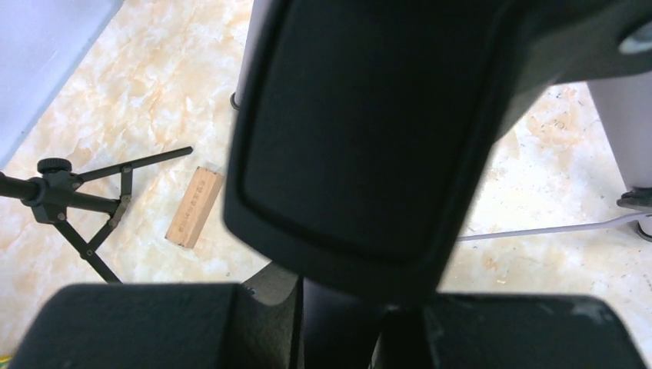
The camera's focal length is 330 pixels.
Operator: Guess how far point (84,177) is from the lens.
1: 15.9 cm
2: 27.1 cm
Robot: 2
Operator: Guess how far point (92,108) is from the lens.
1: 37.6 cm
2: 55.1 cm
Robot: 1
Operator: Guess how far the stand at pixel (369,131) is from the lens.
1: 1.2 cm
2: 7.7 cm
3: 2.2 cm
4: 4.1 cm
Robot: 4
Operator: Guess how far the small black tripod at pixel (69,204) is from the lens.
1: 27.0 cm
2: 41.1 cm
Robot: 1
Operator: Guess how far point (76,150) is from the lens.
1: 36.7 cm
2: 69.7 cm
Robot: 1
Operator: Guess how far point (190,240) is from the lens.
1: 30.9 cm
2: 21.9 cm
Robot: 1
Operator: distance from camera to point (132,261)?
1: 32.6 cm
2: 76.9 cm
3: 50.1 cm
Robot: 1
